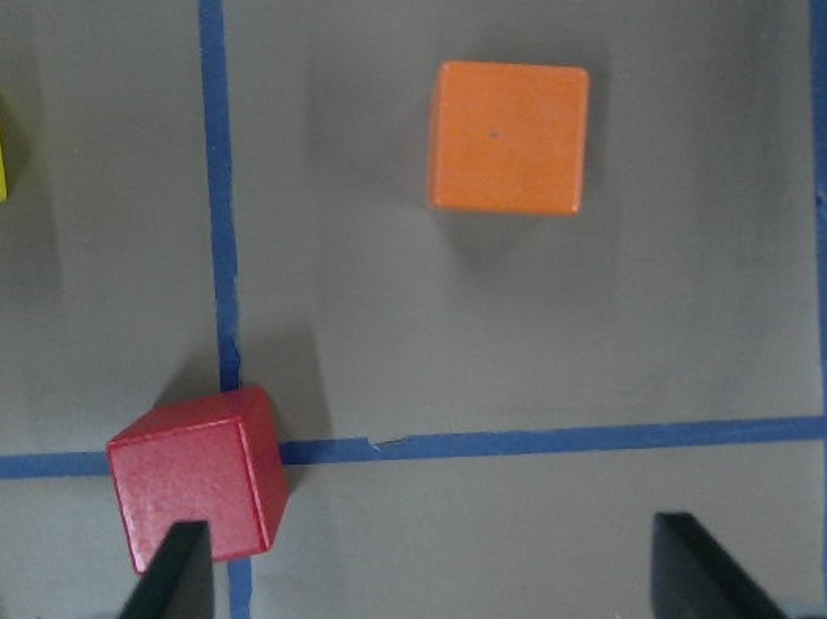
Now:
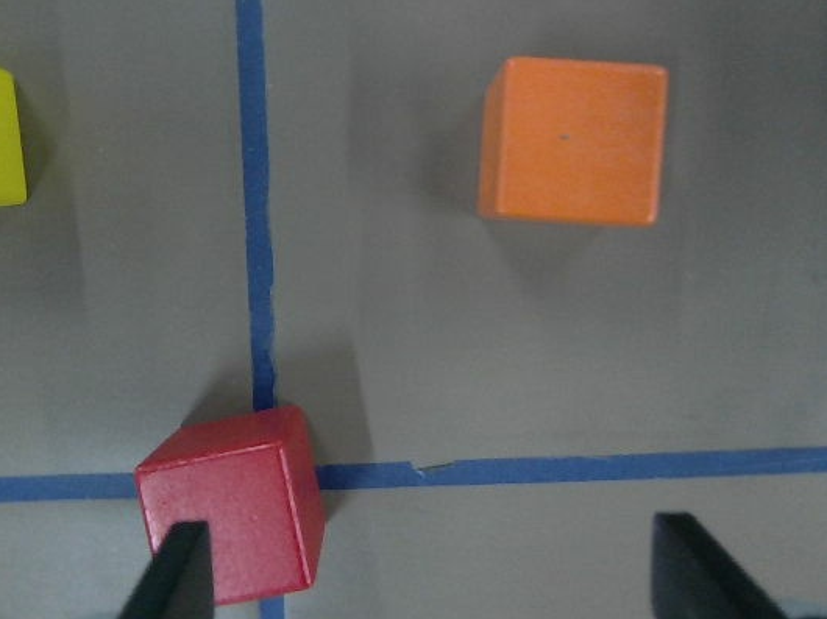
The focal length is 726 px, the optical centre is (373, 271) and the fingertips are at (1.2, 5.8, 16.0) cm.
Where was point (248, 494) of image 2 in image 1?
[210, 465]
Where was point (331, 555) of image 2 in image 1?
[293, 525]
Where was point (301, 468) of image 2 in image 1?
[262, 442]
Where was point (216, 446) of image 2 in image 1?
[181, 422]
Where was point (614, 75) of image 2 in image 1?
[539, 77]
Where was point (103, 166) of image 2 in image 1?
[77, 165]
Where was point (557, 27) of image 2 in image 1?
[496, 31]
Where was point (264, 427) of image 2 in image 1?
[227, 406]
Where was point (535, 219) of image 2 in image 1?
[471, 209]
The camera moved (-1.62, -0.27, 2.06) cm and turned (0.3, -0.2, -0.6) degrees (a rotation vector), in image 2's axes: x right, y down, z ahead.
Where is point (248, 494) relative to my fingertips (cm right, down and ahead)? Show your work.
Match in image 1: (210, 465)
Lens distortion: small
Corrected for the turn = (210, 465) rotated by (-0.3, 0.2, 0.6) degrees = (210, 467)
Disparity in x = 210 − 248 = -38 px
Pixels from centre = 210 − 373 = -163 px
Depth = (focal length × move right − pixels from centre × move ahead) / disparity = (726 × (-1.62) − (-163) × 2.06) / (-38) = (-1176.12 − (-335.78)) / (-38) = -840.34 / (-38) = 22.1 cm
Right of the camera = (x − centre x) × depth / focal length = (248 − 373) × 22.1 / 726 = -3.8 cm
Down from the camera = (y − centre y) × depth / focal length = (494 − 271) × 22.1 / 726 = 6.8 cm
From the fingertips = (right, down, depth) − fingertips = (-3.8, 6.8, 22.1) − (1.2, 5.8, 16.0) = (-5.0, 1.0, 6.1) cm
Between the fingers? no
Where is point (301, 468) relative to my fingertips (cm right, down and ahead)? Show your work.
Match in image 1: (262, 442)
Lens distortion: small
Corrected for the turn = (262, 442) rotated by (-0.3, 0.2, 0.6) degrees = (263, 445)
Disparity in x = 263 − 301 = -38 px
Pixels from centre = 263 − 373 = -110 px
Depth = (focal length × move right − pixels from centre × move ahead) / disparity = (726 × (-1.62) − (-110) × 2.06) / (-38) = (-1176.12 − (-226.6)) / (-38) = -949.52 / (-38) = 25.0 cm
Right of the camera = (x − centre x) × depth / focal length = (301 − 373) × 25.0 / 726 = -2.5 cm
Down from the camera = (y − centre y) × depth / focal length = (468 − 271) × 25.0 / 726 = 6.8 cm
From the fingertips = (right, down, depth) − fingertips = (-2.5, 6.8, 25.0) − (1.2, 5.8, 16.0) = (-3.7, 1.0, 9.0) cm
Between the fingers? no
